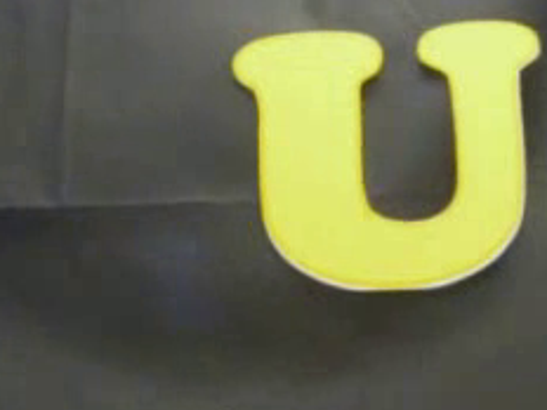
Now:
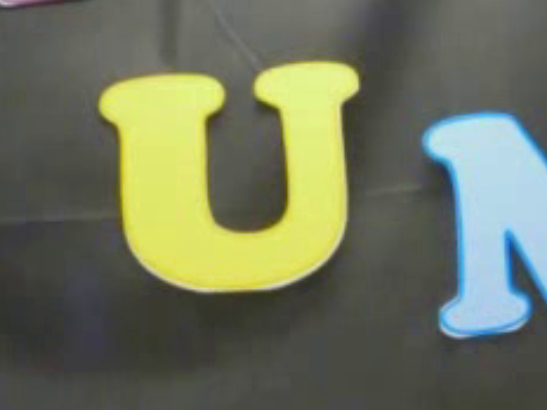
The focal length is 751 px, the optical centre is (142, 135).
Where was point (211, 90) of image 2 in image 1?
[366, 52]
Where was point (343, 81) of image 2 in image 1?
[521, 43]
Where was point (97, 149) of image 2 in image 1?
[231, 119]
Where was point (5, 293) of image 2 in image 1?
[120, 287]
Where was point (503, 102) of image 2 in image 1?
out of view
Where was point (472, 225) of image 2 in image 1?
out of view
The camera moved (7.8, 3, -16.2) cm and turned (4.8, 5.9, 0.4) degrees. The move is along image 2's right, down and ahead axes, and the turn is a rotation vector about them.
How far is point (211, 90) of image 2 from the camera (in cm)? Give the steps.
In image 1: (366, 52)
Lens distortion: too large to triangulate
Depth by eye ≈ 104.7 cm
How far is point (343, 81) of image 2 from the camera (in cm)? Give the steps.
In image 1: (521, 43)
Lens distortion: too large to triangulate
Depth by eye ≈ 99.8 cm
